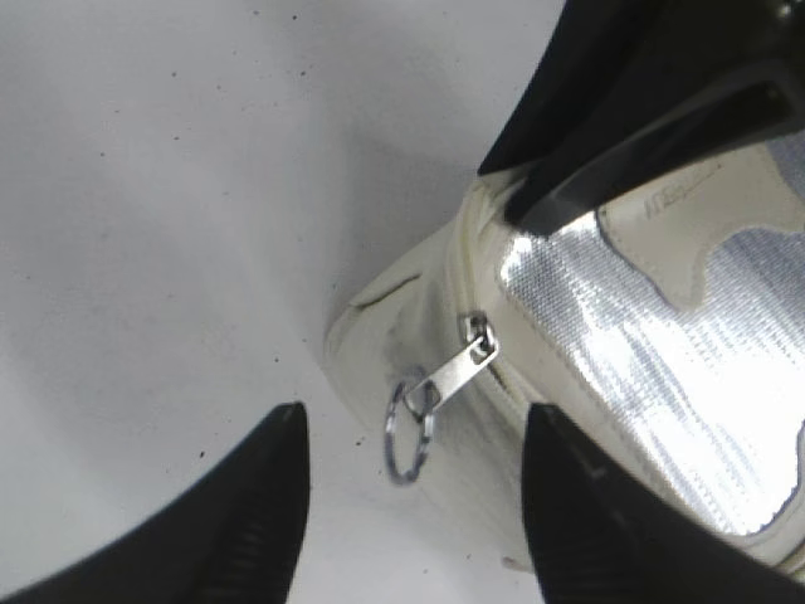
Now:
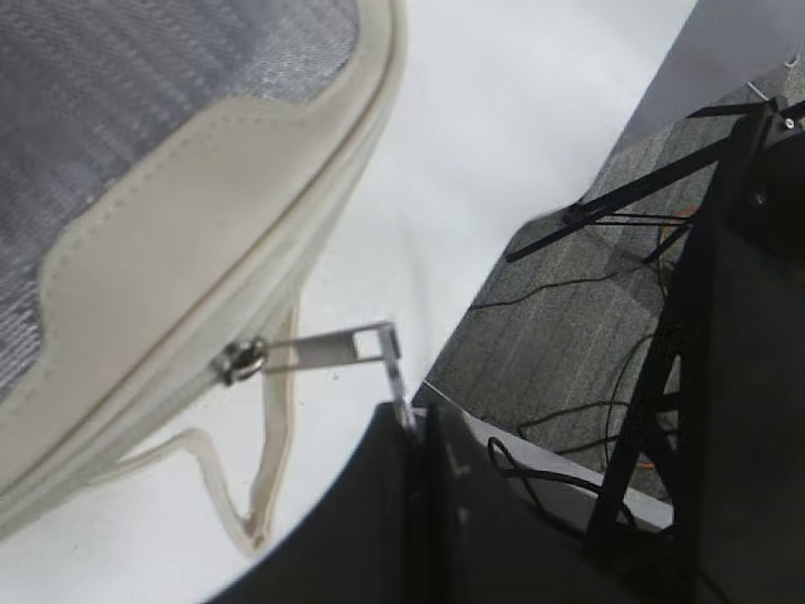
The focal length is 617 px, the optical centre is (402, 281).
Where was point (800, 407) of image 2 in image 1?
out of view
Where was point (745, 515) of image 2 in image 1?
out of view
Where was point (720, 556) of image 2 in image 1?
out of view
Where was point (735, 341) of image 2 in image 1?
out of view
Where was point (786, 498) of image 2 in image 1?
out of view
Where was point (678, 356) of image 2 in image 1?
out of view
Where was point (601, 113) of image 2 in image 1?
out of view
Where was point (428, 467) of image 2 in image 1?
on the gripper
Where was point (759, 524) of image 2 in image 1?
out of view
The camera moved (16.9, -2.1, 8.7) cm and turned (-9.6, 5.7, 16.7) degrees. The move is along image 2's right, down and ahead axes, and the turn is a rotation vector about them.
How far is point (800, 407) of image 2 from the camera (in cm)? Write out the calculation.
Match in image 1: out of view, so can't triangulate
Depth ≈ 33.1 cm
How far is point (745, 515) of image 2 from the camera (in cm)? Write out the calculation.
Match in image 1: out of view, so can't triangulate
Depth ≈ 33.9 cm
